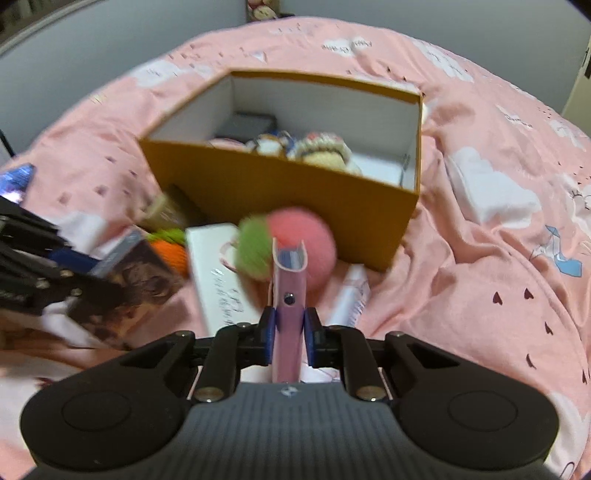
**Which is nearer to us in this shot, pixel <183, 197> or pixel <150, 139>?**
pixel <150, 139>

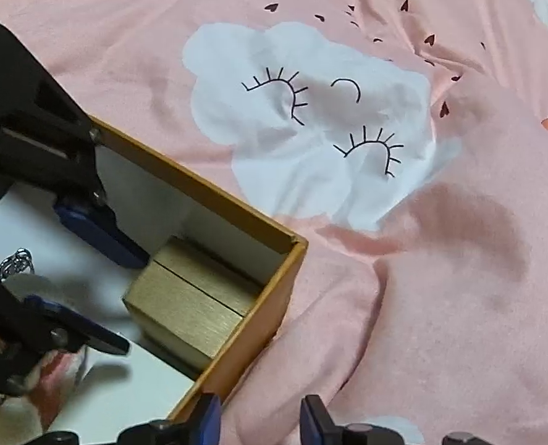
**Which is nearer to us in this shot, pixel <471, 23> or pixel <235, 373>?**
pixel <235, 373>

